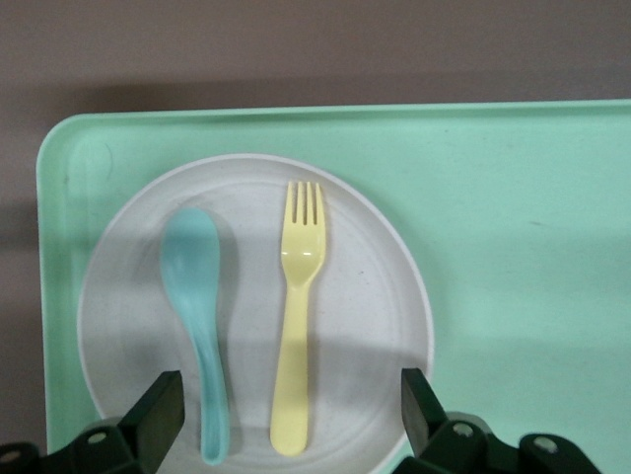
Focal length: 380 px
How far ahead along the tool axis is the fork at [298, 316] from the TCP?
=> 2.1 in.
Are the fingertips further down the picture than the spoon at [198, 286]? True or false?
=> True.
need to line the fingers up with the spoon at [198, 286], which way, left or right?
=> Left.
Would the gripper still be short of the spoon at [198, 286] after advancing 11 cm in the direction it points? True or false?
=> False.
